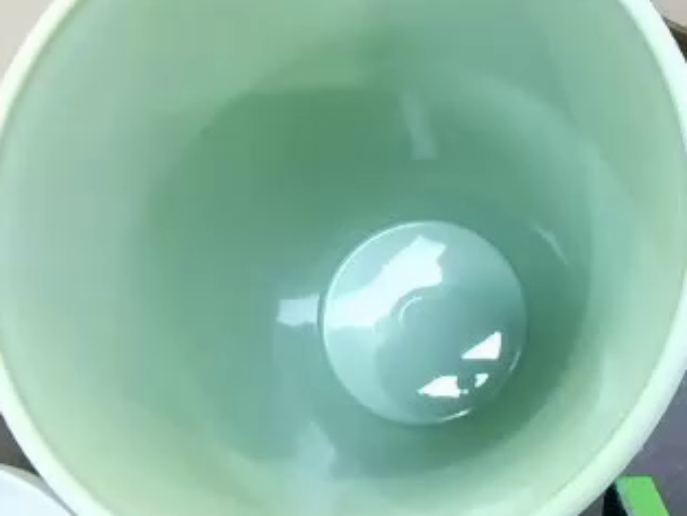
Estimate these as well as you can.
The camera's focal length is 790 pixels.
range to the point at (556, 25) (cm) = 10.1
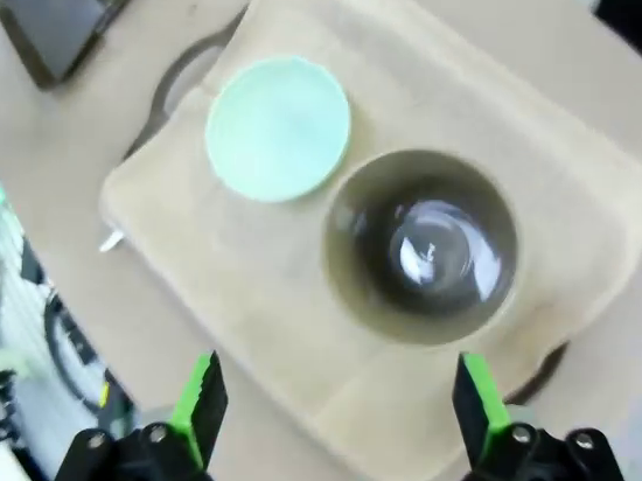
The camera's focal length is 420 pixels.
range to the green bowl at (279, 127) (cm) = 30.8
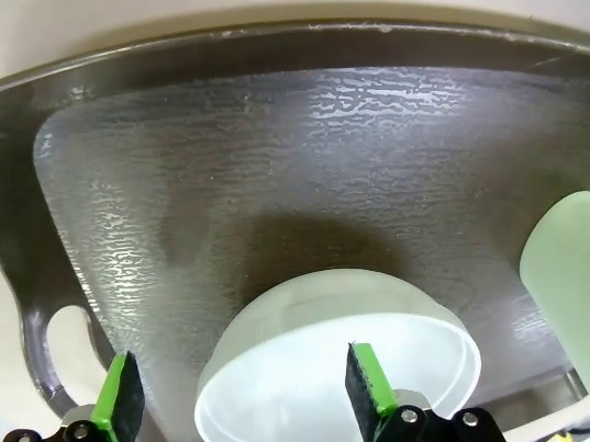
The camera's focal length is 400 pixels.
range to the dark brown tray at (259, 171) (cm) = 14.2
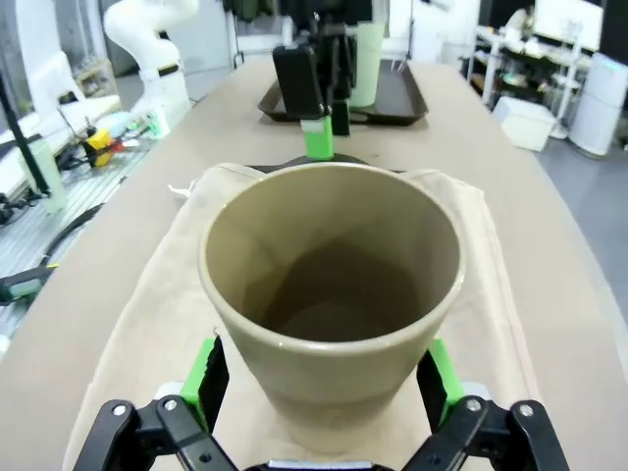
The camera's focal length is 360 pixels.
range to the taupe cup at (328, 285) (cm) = 15.0
